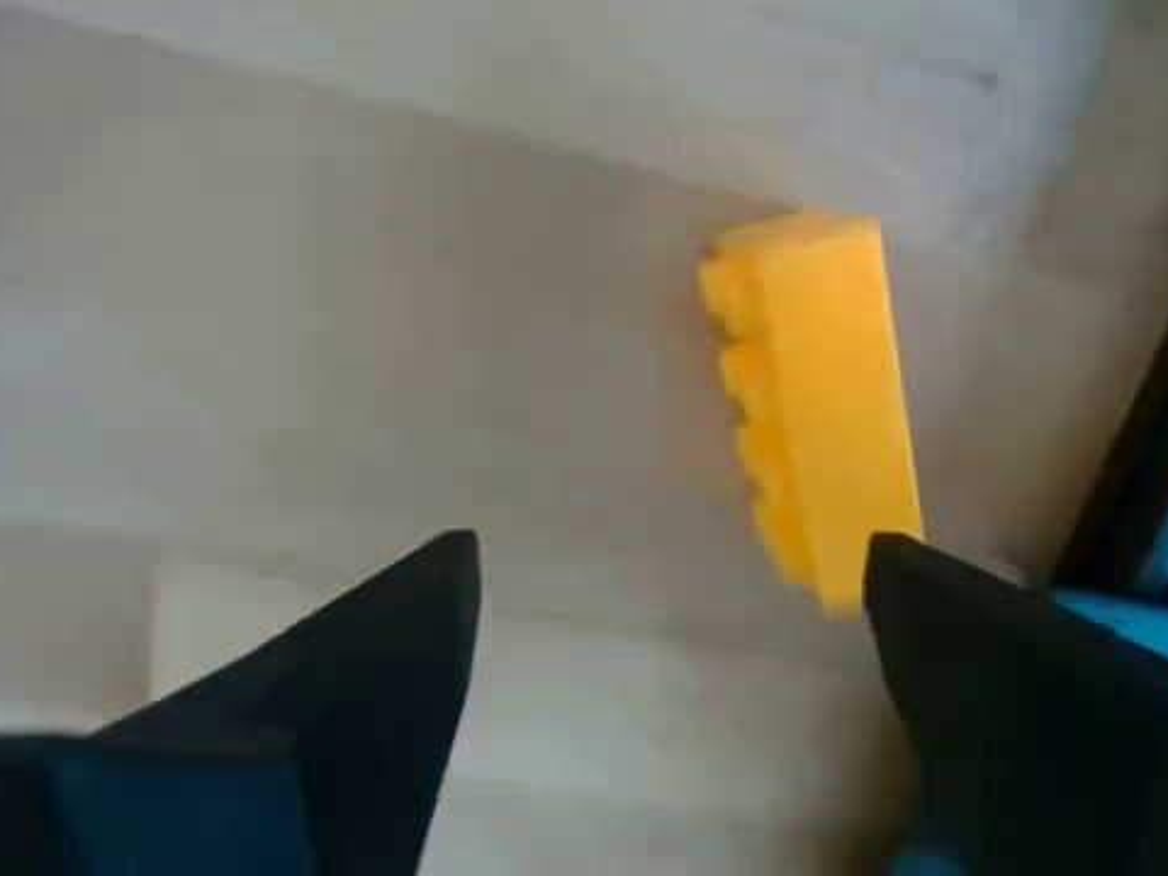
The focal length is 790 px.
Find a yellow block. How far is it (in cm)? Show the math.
Position in the image: (818, 400)
Edges: (782, 218), (852, 615)
Size in pixels = √((852 − 782)² + (615 − 218)²) = 403 px
Physical size ≈ 6.8 cm
Distance = focal length × physical size / size in pixels = 790 × 6.8 / 403 = 13.3 cm
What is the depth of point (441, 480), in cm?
15.7
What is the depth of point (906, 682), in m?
0.09
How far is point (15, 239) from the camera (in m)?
0.14
